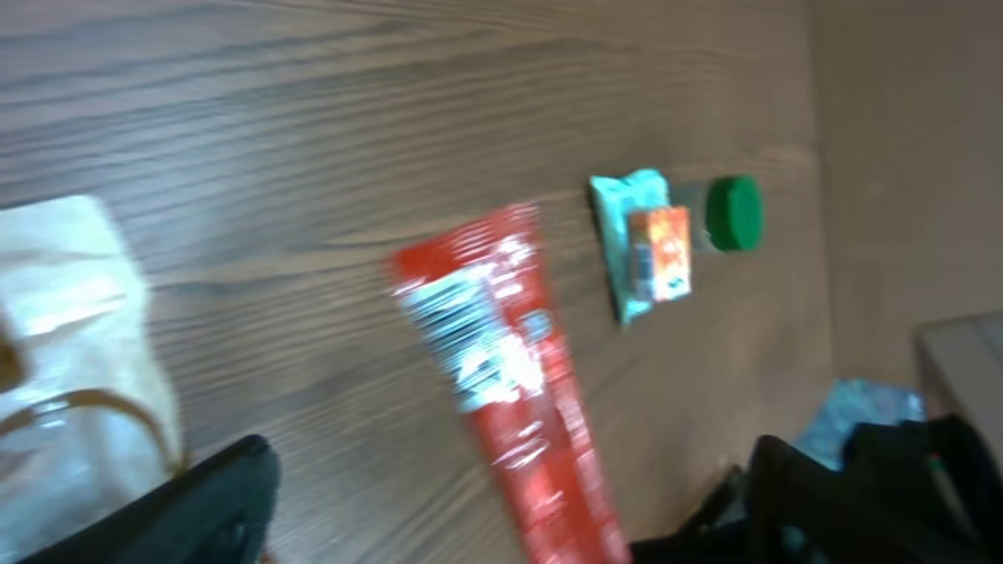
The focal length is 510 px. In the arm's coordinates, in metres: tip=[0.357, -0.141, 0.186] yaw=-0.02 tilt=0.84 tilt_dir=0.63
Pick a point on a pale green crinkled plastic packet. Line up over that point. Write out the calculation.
Pale green crinkled plastic packet: at (635, 193)
Spot straight below the gripper: (226, 355)
Error right in the picture ≈ 0.302 m
Error up in the picture ≈ 0.114 m
Picture right, in the arm's axes = (cos(yaw), sin(yaw)) = (cos(-0.02), sin(-0.02)) = (1.000, -0.020)
Picture up, in the arm's axes = (-sin(yaw), cos(yaw)) = (0.020, 1.000)
Move = error right · picture right + error up · picture up = 0.302 · (1.000, -0.020) + 0.114 · (0.020, 1.000) = (0.304, 0.108) m
Target = tip + move = (0.357, -0.141) + (0.304, 0.108) = (0.661, -0.033) m
Length of the move = √(0.304² + 0.108²) = 0.323 m
Lined up to begin with (within 0.02 m)? 0.323 ≥ 0.02, so no
